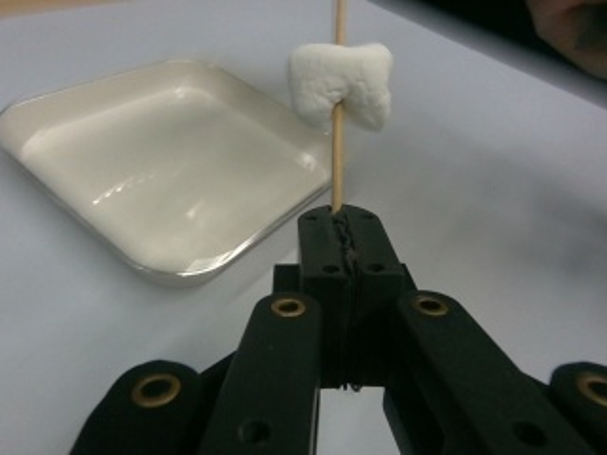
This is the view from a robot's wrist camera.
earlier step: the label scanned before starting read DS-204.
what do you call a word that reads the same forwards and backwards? a palindrome
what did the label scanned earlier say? the label read DS-204.
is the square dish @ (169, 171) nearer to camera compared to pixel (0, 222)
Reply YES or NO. NO
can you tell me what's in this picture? a black gripper holds a thin wooden stick with a white, marshmallow-like piece on it, next to a shallow pale tray on a light surface, with part of a hand in the top right corner.
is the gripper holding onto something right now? yes, it's holding a thin wooden stick.
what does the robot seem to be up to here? handling a skewered marshmallow
